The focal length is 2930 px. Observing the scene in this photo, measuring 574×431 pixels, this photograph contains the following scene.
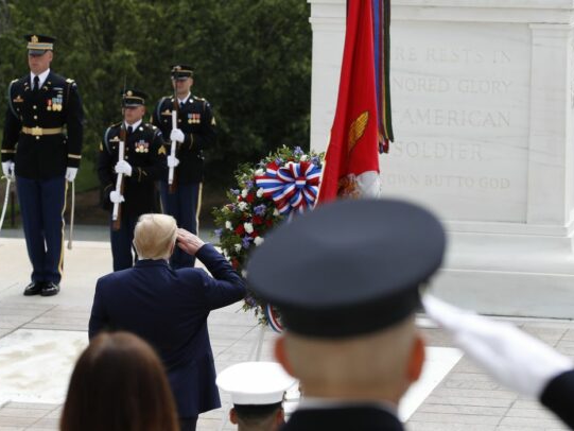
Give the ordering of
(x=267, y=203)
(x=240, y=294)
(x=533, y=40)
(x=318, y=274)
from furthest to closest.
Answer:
(x=533, y=40), (x=267, y=203), (x=240, y=294), (x=318, y=274)

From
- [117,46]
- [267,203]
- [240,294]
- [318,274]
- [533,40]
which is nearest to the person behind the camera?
[318,274]

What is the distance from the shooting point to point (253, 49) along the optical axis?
49.5 metres

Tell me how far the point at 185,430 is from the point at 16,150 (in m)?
9.88

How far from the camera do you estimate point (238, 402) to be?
33.1 ft

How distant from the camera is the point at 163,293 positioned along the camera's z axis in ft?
35.1

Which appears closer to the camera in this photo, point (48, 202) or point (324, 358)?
point (324, 358)

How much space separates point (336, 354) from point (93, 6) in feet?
148

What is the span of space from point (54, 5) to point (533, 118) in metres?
30.0

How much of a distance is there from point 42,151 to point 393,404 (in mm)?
17063

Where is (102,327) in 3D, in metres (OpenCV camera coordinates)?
(-0.68, 0.41, 10.85)

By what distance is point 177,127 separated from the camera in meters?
23.2

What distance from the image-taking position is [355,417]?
12.0ft

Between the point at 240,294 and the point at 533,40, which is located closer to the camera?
the point at 240,294

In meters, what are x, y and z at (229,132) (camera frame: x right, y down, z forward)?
(-0.96, -1.40, 49.19)

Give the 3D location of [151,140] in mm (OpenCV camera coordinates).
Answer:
(-981, -540, 21171)

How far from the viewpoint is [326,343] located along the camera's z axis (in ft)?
11.8

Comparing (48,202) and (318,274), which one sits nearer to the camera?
(318,274)

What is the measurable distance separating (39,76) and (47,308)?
5.47 ft

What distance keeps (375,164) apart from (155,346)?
2371mm

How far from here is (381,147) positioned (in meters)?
15.9

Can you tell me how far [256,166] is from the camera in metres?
16.2

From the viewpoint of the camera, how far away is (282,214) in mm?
14734
